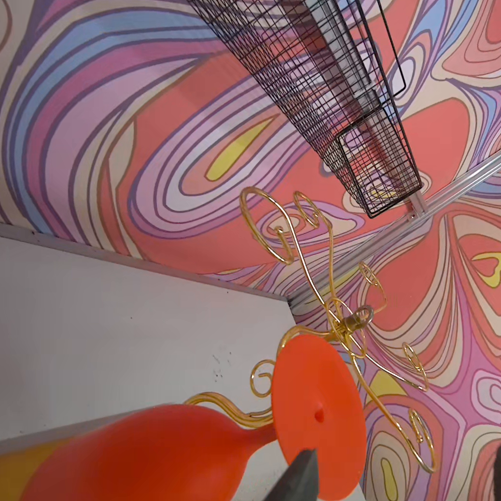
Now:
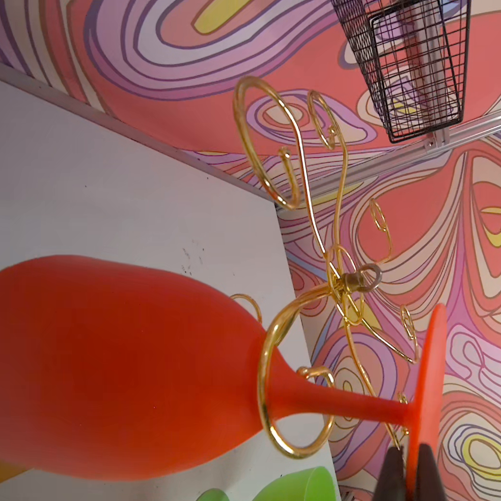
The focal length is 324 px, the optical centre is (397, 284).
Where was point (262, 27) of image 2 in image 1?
[256, 164]
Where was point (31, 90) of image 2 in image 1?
[87, 253]
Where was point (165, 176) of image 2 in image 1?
[193, 298]
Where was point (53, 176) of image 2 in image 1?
[107, 315]
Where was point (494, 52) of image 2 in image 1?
[443, 133]
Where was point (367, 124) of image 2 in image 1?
[354, 214]
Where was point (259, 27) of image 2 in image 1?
[254, 165]
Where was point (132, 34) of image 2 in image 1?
[161, 194]
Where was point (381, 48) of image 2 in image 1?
[349, 155]
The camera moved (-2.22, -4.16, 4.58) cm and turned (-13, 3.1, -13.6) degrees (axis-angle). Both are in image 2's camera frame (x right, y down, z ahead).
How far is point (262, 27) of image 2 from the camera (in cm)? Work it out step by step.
Match in image 1: (256, 164)
Lens distortion: small, but non-square pixels can throw off triangulation
Depth by eye: about 41.7 cm
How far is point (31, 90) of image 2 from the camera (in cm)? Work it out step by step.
Match in image 1: (87, 253)
Lens distortion: small, but non-square pixels can throw off triangulation
Depth by eye: about 37.1 cm
